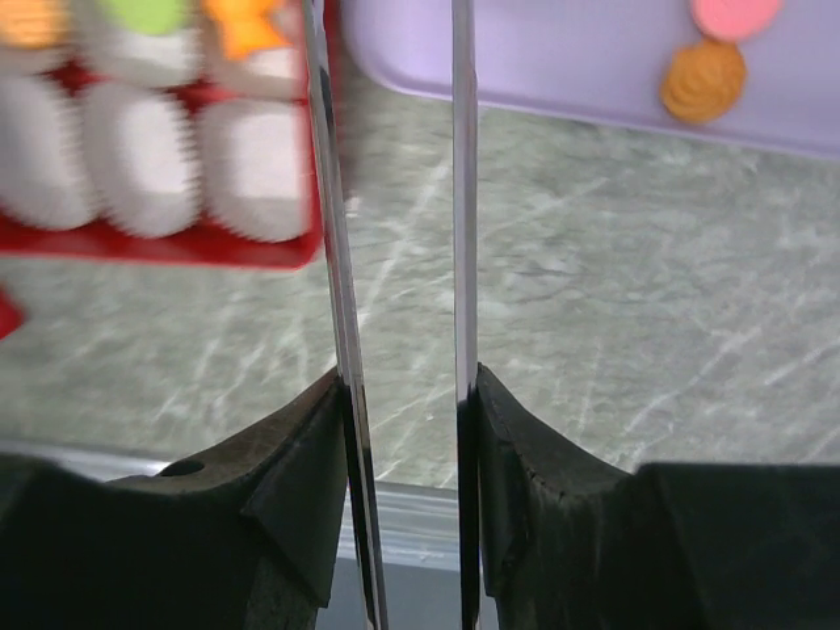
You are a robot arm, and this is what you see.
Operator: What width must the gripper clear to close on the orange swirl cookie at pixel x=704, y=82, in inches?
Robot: ~1.5 inches
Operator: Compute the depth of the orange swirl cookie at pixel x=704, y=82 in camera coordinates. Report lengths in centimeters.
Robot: ~25.8 centimeters
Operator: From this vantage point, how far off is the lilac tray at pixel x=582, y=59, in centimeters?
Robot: ~26.7 centimeters
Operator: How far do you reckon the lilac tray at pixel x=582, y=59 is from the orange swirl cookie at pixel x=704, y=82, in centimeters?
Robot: ~6.2 centimeters
